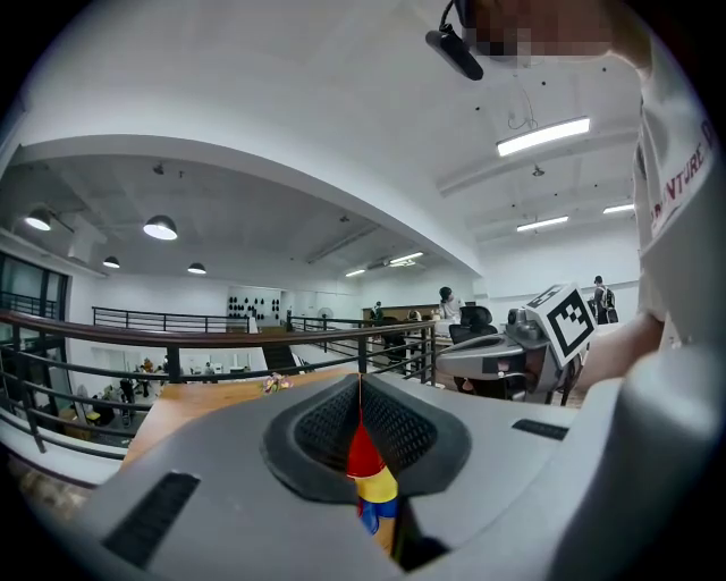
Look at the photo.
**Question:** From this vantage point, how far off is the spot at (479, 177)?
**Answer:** 7.5 feet

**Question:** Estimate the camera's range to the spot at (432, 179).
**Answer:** 8.8 feet

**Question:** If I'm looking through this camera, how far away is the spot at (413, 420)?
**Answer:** 0.2 feet

